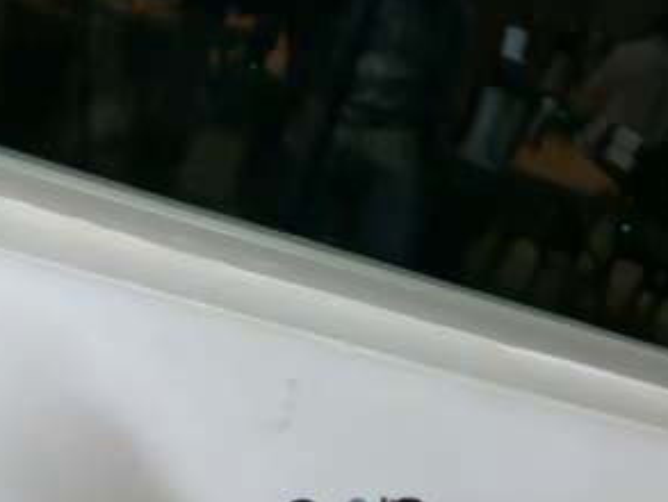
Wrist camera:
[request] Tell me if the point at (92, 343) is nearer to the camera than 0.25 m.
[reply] no
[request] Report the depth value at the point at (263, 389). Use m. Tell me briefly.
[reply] Roughly 0.387 m.
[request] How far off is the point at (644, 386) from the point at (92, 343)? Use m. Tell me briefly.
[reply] About 0.301 m apart.
